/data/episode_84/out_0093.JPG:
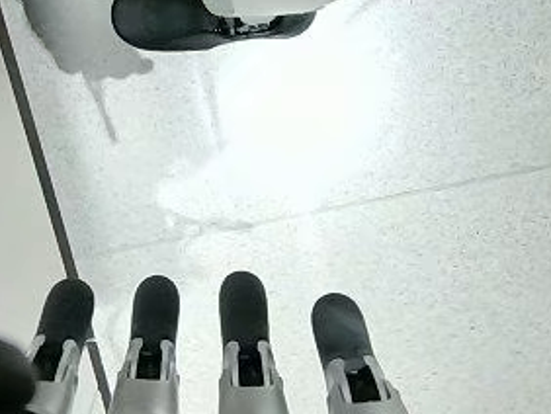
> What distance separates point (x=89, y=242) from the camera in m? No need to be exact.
0.58 metres
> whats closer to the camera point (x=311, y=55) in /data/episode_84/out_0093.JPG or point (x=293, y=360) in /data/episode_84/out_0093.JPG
Point (x=311, y=55) in /data/episode_84/out_0093.JPG
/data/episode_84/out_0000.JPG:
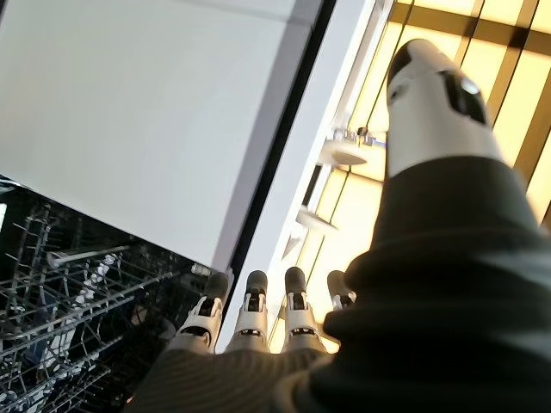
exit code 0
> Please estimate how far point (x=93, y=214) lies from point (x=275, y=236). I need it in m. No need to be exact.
0.31 metres
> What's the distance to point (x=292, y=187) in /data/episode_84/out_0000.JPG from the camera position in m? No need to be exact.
0.36 metres
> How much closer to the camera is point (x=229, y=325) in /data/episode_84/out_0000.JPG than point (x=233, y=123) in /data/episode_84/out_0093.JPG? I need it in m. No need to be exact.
0.20 metres
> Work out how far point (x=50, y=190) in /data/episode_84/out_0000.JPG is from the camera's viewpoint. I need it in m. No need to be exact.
0.45 metres
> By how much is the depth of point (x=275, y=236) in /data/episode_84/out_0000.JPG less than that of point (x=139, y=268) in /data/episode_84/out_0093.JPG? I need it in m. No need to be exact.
0.24 metres
